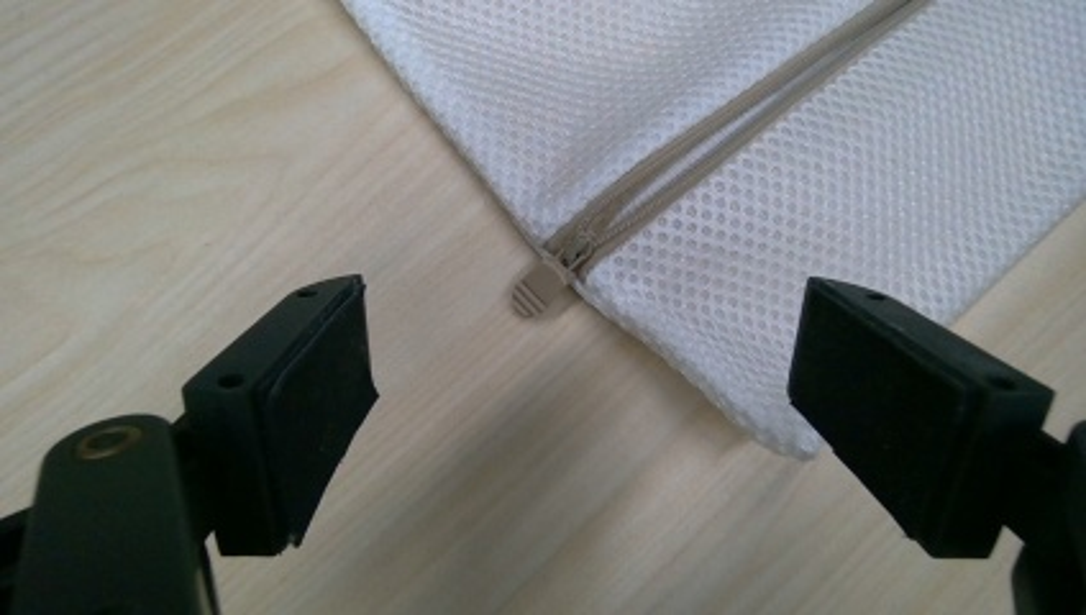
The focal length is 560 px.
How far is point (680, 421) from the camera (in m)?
0.151
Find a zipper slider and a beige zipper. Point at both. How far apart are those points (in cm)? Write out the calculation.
Zipper slider: at (541, 288), depth: about 15.5 cm
Beige zipper: at (692, 157), depth: about 16.3 cm
Gap across the image: about 5.9 cm
Depth gap = 16.3 - 15.5 = 0.8 cm
Total distance = sqrt(gap across the image^2 + depth gap^2) = sqrt(5.9^2 + 0.8^2) = 6.0 cm
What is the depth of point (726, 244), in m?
0.159
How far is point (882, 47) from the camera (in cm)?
17.5
